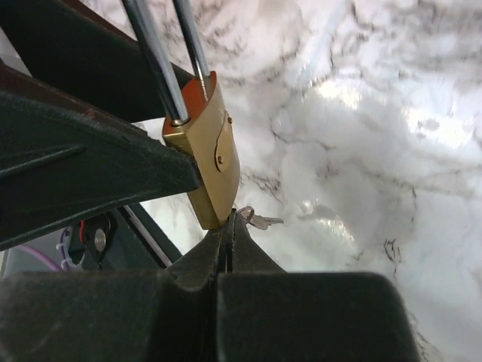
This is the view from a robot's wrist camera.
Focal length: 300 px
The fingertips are 3.0 in off the table.
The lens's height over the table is 7.4 in.
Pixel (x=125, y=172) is 5.5 in above the table.
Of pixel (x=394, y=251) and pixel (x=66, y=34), pixel (x=66, y=34) is higher.
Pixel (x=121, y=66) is 4.8 in above the table.
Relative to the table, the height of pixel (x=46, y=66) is 5.7 in.
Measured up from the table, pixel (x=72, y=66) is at 5.4 in.
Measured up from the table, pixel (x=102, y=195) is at 5.6 in.
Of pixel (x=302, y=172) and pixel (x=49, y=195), pixel (x=302, y=172) is lower.
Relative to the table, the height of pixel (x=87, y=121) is 6.0 in.
